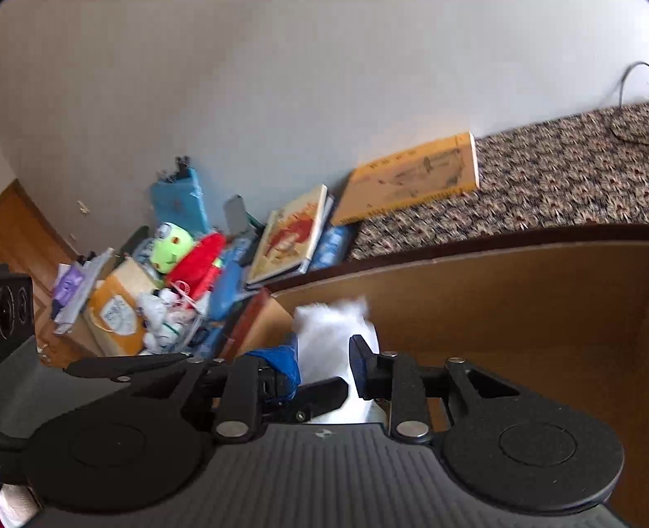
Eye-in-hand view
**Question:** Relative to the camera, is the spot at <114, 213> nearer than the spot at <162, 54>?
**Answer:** No.

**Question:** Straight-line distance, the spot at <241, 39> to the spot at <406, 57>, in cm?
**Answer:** 32.3

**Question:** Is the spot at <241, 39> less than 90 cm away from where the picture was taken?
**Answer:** Yes.

